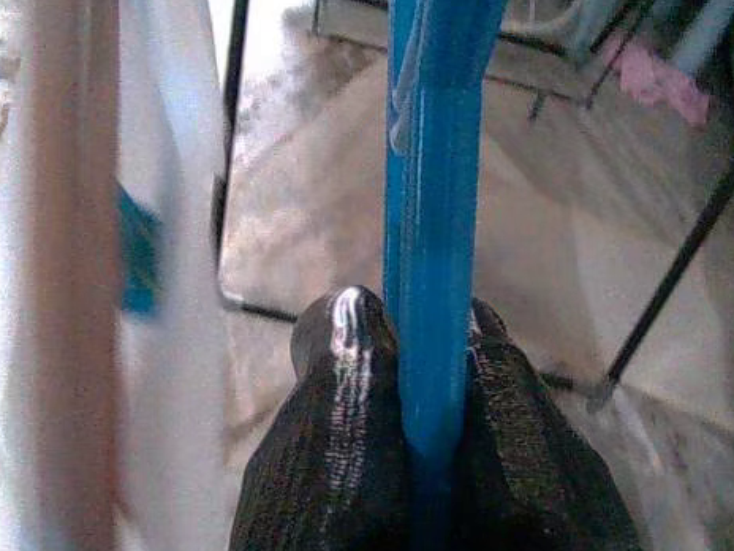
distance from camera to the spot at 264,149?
41.9 inches
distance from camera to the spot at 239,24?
27.3 inches
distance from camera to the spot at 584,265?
40.4 inches
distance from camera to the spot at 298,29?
49.2 inches
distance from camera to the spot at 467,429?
2.6 inches
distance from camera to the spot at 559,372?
35.6 inches
